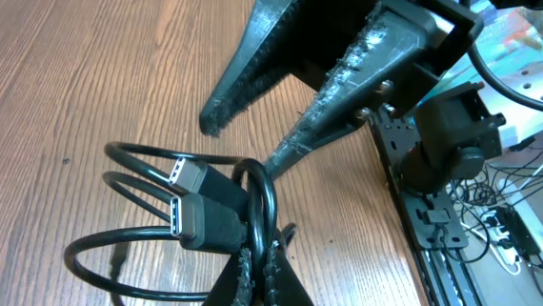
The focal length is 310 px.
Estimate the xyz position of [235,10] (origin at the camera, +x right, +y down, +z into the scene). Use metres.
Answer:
(-0.077, -0.305, 0.658)

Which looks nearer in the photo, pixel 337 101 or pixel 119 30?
pixel 337 101

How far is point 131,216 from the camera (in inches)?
14.86

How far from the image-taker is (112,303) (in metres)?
0.32

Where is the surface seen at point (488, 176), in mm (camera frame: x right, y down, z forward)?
(1004, 110, 1449)

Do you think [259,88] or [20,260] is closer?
[259,88]

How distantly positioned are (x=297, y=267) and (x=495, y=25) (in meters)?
0.96

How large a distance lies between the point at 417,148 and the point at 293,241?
196 millimetres

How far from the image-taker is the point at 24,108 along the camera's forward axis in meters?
0.44

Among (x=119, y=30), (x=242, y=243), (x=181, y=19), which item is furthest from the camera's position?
(x=181, y=19)

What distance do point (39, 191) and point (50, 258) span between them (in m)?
0.09

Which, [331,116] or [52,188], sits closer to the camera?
[331,116]

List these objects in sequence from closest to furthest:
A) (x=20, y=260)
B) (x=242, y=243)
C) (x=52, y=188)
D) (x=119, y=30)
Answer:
(x=242, y=243), (x=20, y=260), (x=52, y=188), (x=119, y=30)

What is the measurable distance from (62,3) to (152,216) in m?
0.50

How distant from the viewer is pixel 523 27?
927mm

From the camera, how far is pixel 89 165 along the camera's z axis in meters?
0.41

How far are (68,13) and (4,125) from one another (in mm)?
274

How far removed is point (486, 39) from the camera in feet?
3.11

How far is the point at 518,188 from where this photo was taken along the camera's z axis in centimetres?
143.0

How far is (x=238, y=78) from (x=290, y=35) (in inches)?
1.57

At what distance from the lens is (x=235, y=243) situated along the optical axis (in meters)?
0.10

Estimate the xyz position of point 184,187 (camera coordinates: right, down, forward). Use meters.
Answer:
(-0.029, 0.012, 0.104)

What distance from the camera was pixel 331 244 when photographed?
396mm
